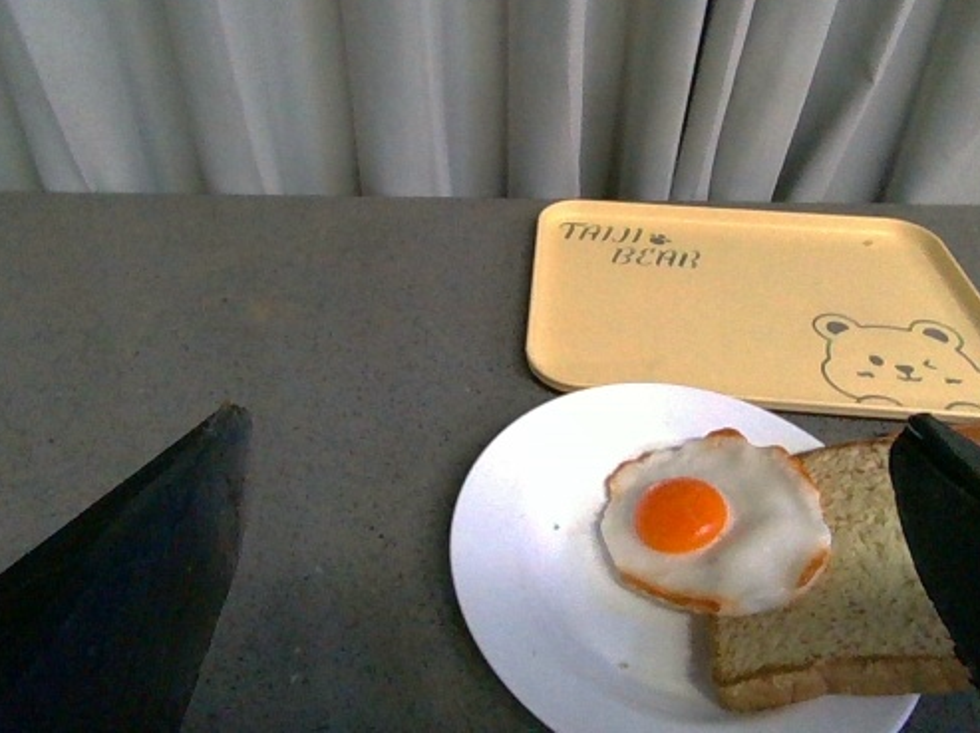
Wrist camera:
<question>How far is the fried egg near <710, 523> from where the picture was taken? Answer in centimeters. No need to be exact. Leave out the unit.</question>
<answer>35</answer>
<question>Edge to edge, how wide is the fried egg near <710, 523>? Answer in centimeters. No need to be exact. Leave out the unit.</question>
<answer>9</answer>
